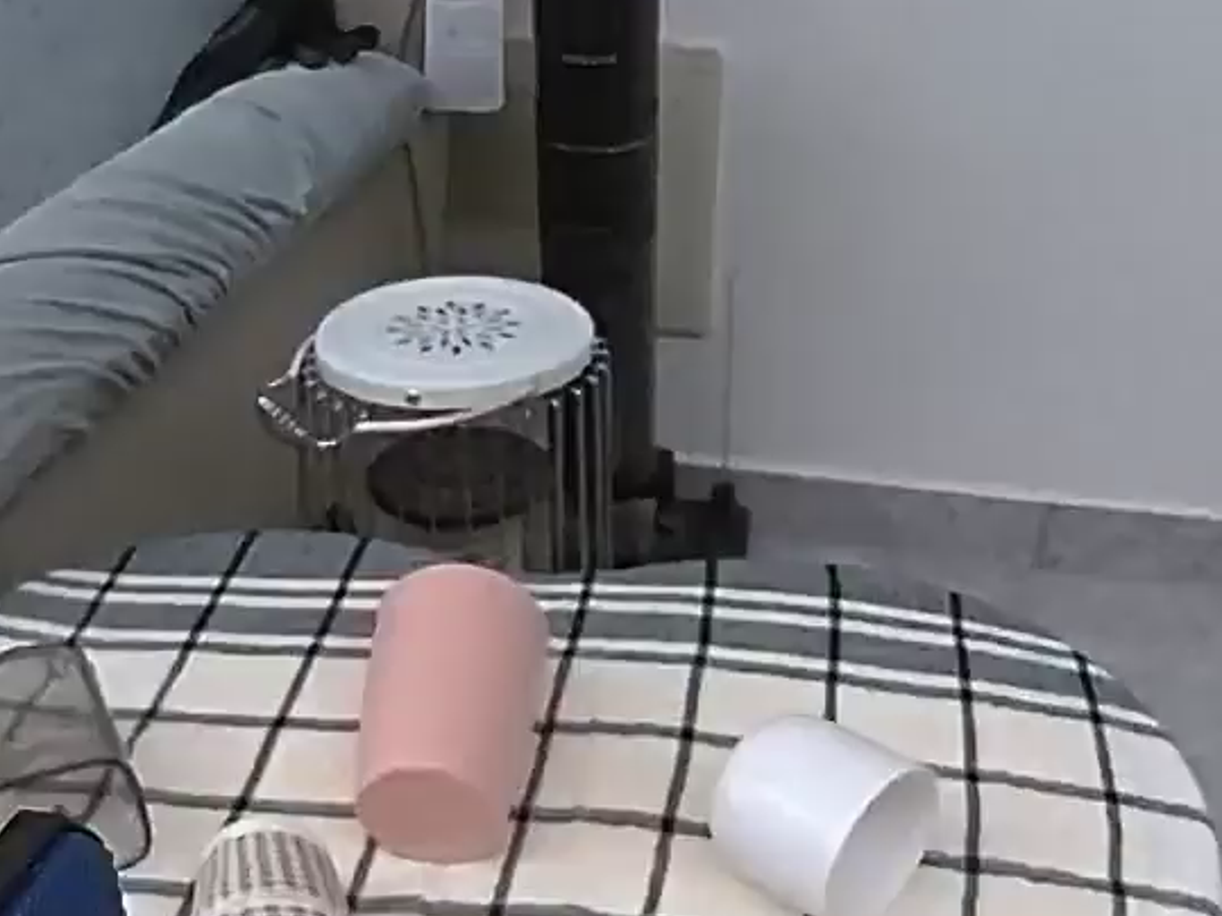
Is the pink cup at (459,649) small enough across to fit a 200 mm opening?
yes
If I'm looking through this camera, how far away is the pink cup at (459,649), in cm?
54.9 cm
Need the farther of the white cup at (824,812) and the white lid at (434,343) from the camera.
the white lid
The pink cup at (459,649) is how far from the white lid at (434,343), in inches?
14.6 in
